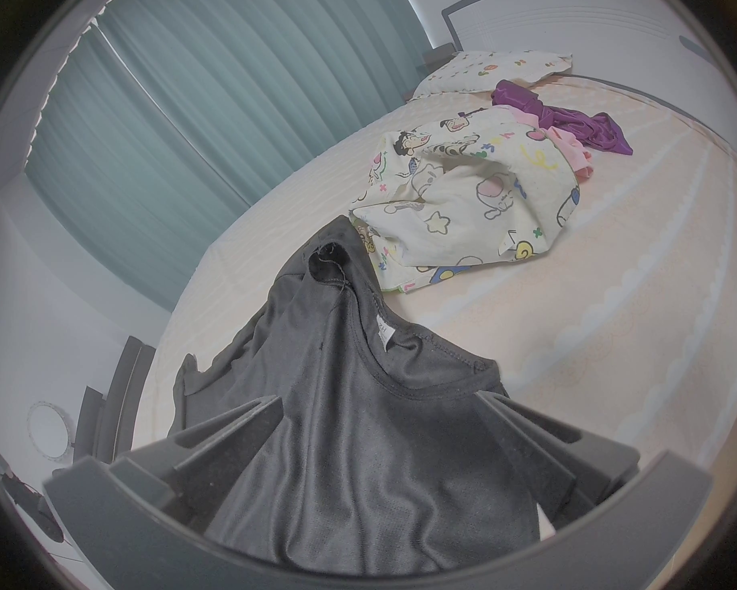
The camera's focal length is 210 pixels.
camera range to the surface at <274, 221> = 0.58 meters
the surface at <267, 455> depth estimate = 0.17 meters
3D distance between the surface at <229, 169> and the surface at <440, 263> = 1.65 meters
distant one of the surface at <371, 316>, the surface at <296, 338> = The surface at <296, 338>
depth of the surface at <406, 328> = 0.17 meters
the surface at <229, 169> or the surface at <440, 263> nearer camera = The surface at <440, 263>
